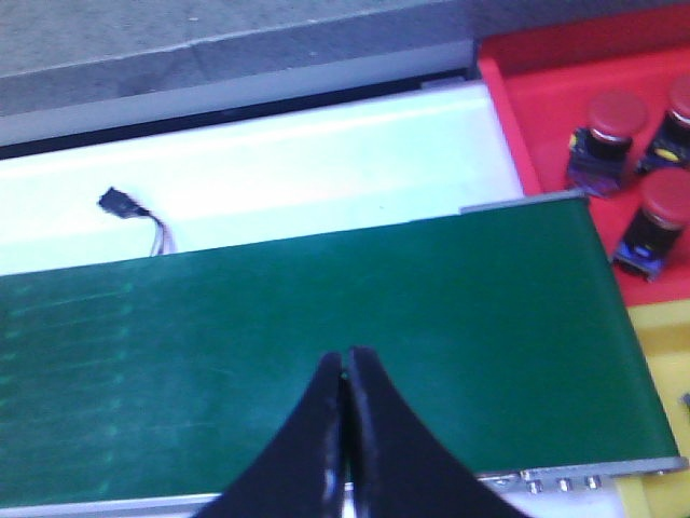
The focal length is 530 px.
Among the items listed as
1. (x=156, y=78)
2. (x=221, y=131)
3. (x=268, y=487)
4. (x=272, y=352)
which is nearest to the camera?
(x=268, y=487)

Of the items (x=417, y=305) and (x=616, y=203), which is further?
(x=616, y=203)

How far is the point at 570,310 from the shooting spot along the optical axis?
294mm

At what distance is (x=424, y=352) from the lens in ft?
0.961

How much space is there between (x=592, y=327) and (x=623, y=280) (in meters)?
0.099

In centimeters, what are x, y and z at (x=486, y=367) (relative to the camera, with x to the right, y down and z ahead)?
(7.7, 6.4, 28.4)

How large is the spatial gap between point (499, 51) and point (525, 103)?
1.92 inches

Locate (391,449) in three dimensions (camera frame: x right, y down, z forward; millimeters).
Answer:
(7, 28, 75)

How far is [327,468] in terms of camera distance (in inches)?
2.77

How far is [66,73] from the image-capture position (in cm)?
42.1

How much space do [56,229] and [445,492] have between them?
475mm

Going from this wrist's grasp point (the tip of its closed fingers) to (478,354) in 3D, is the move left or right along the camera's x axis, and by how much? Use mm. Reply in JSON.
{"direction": "right", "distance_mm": 71}

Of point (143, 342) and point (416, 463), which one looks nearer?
point (416, 463)

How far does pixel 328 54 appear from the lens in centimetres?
42.4

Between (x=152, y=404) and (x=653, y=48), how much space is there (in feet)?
1.572

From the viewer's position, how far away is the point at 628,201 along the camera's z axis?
397 mm

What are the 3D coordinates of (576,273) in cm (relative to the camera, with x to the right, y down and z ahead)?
(13.3, 1.5, 30.3)

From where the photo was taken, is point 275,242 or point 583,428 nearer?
point 583,428

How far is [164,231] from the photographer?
0.443 m

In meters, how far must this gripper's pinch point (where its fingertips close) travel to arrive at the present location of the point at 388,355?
0.182

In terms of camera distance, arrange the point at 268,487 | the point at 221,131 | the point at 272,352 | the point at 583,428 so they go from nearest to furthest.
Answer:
1. the point at 268,487
2. the point at 583,428
3. the point at 272,352
4. the point at 221,131

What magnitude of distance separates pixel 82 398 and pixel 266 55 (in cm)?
27.8

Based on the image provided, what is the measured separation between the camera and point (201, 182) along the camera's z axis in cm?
46.4

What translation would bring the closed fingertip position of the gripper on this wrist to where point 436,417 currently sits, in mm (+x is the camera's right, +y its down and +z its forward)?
(46, 56, 159)

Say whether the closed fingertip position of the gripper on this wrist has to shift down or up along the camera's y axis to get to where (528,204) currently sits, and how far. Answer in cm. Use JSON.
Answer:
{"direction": "up", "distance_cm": 5.8}

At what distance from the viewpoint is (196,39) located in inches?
16.10

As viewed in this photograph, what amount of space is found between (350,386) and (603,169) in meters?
0.345
